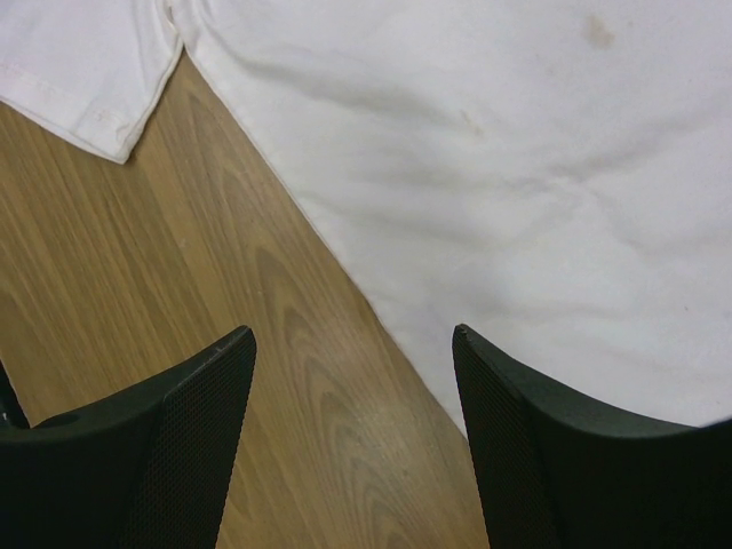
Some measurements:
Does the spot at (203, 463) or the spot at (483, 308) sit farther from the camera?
Of the spot at (203, 463) and the spot at (483, 308), the one sitting further away is the spot at (483, 308).
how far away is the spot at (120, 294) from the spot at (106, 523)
The spot at (106, 523) and the spot at (120, 294) are 8.7 inches apart.
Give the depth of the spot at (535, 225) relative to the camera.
Measured from the camera, the spot at (535, 225) is 8.7 inches away.
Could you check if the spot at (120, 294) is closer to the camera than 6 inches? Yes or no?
no
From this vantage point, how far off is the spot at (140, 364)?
From the lens, the spot at (140, 364) is about 10.3 inches away.
